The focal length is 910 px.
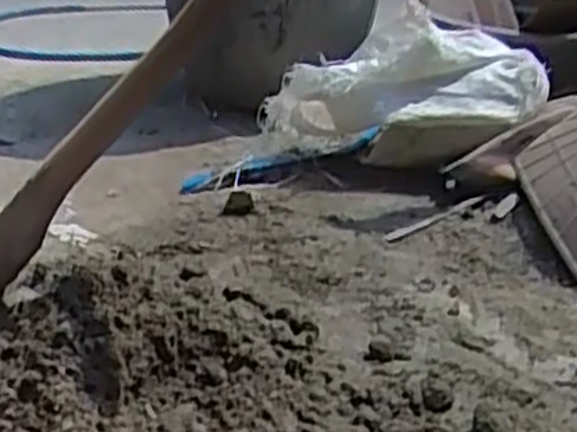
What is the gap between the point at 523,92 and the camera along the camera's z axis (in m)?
1.75

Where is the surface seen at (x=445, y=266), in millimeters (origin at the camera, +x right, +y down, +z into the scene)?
(249, 80, 1473)

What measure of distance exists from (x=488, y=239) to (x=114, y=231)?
62.2 centimetres

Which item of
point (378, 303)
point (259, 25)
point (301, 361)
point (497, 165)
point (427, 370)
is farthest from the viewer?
point (259, 25)

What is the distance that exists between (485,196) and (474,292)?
0.27 m

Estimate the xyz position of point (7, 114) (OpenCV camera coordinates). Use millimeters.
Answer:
(-662, -240, 2111)

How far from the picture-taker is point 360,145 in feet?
5.96

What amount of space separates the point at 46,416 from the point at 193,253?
1.997ft

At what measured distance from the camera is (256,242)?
146.8 centimetres

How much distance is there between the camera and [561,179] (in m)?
1.53

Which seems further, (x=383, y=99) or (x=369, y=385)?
(x=383, y=99)

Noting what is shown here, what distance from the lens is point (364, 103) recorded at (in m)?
1.68

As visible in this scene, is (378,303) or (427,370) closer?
(427,370)

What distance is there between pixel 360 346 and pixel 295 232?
11.37 inches

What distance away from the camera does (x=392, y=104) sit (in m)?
1.69

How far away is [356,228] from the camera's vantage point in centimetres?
154.2

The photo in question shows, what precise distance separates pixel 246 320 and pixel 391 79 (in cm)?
73.5

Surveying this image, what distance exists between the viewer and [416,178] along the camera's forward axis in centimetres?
171.7

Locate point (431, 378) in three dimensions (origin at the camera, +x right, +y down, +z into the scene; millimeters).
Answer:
(179, 204, 1158)

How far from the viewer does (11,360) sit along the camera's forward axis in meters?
0.88

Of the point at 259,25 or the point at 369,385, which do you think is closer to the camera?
the point at 369,385

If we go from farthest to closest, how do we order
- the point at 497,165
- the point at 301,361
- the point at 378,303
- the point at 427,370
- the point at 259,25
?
the point at 259,25 → the point at 497,165 → the point at 378,303 → the point at 427,370 → the point at 301,361

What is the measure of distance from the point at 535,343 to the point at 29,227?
0.71 metres
